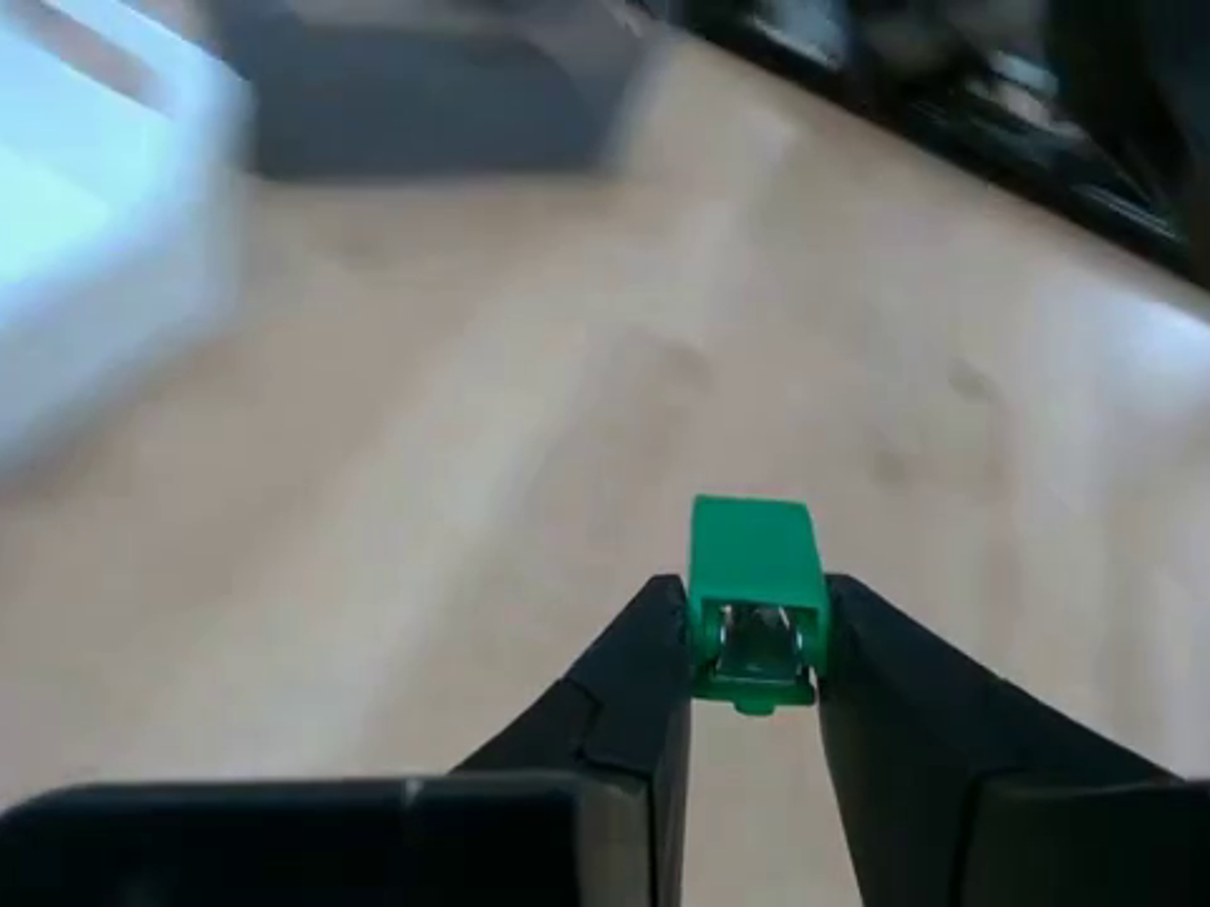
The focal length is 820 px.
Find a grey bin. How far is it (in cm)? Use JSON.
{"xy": [404, 86], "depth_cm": 31.8}
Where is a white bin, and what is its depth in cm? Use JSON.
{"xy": [46, 190], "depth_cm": 28.9}
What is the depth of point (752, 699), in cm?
9.6
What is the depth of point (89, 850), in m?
0.036
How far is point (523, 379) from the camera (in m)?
0.315
